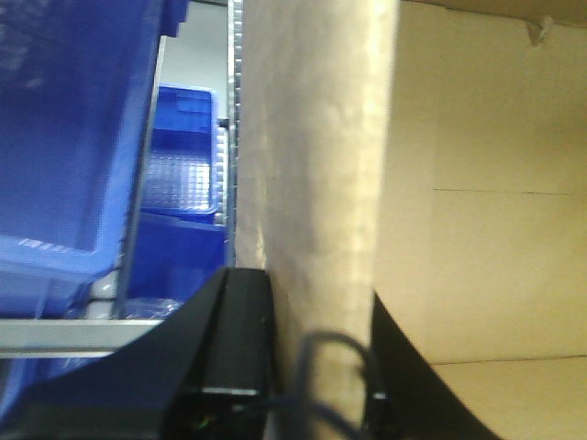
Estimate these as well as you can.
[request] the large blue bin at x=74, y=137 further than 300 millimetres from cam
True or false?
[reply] True
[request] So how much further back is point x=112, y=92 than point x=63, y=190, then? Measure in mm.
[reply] 100
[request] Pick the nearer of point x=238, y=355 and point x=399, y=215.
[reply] point x=238, y=355
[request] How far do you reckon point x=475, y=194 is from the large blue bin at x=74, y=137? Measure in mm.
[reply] 476
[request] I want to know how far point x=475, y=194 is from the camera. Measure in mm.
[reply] 339
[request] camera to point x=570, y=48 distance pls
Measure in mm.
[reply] 344
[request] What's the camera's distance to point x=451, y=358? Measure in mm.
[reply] 339
